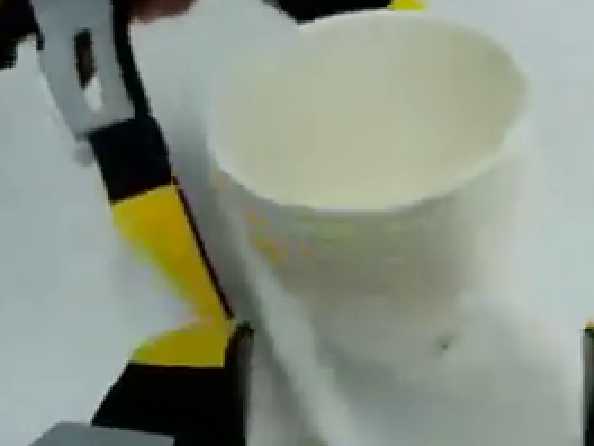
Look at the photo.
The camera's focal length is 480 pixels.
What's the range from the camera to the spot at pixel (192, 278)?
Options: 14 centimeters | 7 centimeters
14 centimeters
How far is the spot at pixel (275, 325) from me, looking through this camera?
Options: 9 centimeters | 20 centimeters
20 centimeters
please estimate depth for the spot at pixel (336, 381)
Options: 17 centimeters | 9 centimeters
17 centimeters
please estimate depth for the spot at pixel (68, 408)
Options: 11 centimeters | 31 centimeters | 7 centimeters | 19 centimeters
19 centimeters
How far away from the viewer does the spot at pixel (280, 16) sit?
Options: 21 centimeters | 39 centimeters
39 centimeters
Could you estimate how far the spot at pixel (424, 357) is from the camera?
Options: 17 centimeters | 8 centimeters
17 centimeters
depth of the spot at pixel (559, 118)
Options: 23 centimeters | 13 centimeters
23 centimeters
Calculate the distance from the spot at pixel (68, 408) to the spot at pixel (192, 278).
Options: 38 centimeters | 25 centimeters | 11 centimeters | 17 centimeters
11 centimeters
